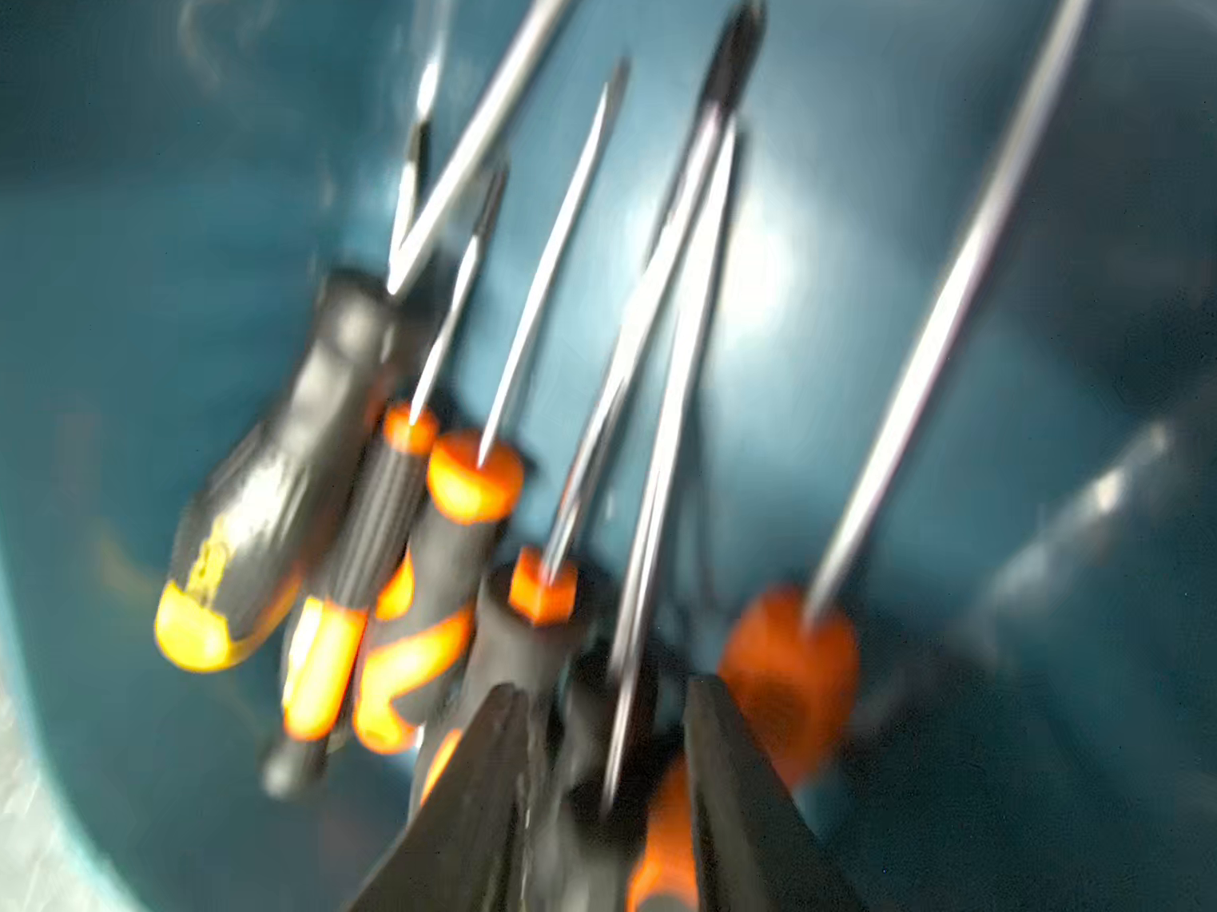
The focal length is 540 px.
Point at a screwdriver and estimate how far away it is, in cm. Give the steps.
Location: (423, 617)
Opposite edges: (380, 751), (607, 82)
Span in pixels = √((607 − 380)² + (751 − 82)²) = 706 px
Actual span ≈ 14.3 cm
Depth = focal length × actual span / span in pixels = 540 × 14.3 / 706 = 10.9 cm
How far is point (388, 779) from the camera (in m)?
0.152
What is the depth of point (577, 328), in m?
0.107
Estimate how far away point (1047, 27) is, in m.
0.071
